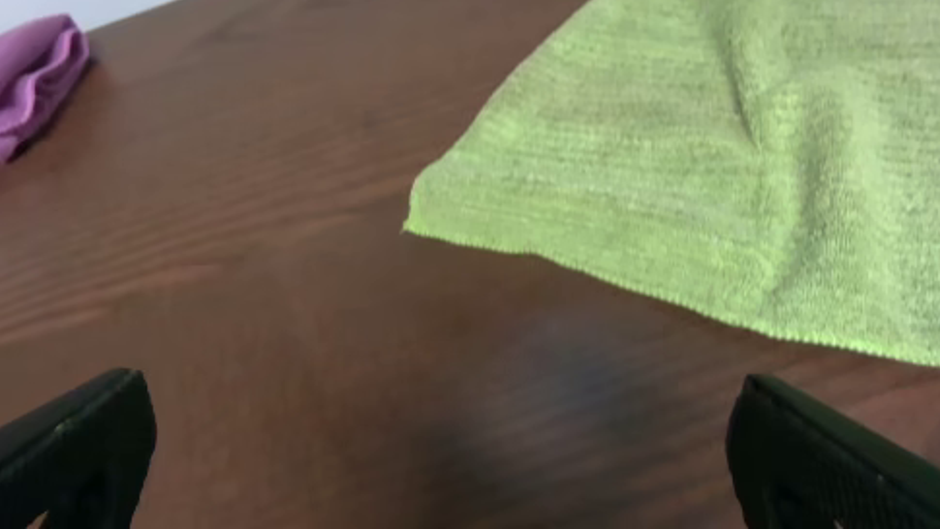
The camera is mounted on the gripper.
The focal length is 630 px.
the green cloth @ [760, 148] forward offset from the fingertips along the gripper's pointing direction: 20.5 cm
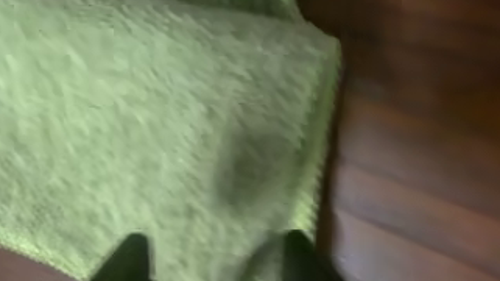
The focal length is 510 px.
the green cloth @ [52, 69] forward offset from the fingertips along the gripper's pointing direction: 6.5 cm
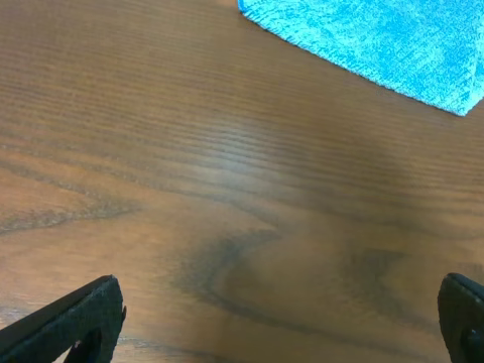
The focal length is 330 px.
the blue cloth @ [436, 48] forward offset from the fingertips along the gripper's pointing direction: 20.8 cm
